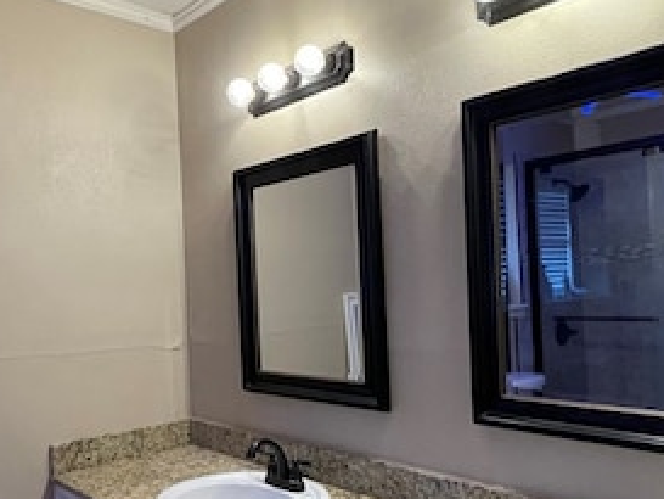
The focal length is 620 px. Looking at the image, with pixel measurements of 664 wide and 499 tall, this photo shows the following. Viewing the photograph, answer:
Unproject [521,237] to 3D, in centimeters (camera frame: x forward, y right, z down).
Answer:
(151, 42, -2)

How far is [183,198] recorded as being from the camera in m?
2.40

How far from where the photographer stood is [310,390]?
1.90 metres

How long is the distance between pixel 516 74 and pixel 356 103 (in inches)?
18.7

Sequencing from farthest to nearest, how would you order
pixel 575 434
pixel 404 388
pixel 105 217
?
pixel 105 217
pixel 404 388
pixel 575 434

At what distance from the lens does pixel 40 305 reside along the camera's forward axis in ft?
6.51

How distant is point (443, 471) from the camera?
1617 mm

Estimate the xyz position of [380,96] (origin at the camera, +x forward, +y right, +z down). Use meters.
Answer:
(1.78, 0.12, -0.42)

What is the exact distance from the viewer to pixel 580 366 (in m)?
1.42

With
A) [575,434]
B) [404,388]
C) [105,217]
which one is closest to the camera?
[575,434]

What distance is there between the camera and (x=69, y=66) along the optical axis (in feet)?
6.95

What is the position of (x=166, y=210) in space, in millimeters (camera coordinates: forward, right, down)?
(2360, -656, -146)

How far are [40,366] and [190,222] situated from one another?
772mm

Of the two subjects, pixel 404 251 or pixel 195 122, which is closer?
pixel 404 251

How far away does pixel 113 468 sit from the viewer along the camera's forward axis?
201 centimetres

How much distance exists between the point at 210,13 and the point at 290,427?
1.51m

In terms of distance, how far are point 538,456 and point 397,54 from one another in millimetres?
1070

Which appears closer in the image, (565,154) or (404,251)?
(565,154)

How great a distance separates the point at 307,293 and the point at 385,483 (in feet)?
1.99

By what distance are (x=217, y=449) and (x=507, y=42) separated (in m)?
1.61

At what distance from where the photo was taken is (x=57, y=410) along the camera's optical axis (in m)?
1.98

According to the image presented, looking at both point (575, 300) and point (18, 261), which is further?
point (18, 261)

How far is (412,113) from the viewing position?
1705mm
